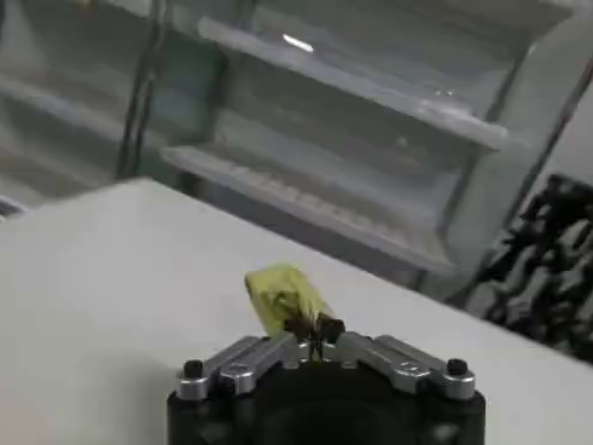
- Tell me the distance from the viewpoint to pixel 230,115.
- Approx. 4.9ft
- Between pixel 480,34 and pixel 62,341, which is further from where the shot was taken?
- Pixel 480,34
- Find the difference in distance from the camera, pixel 118,21 versus pixel 581,317.
- Approx. 0.8ft
- Estimate the camera's range to pixel 397,183.
- Approx. 4.8ft
- How much distance separates the camera from pixel 295,32?
- Approx. 4.6ft
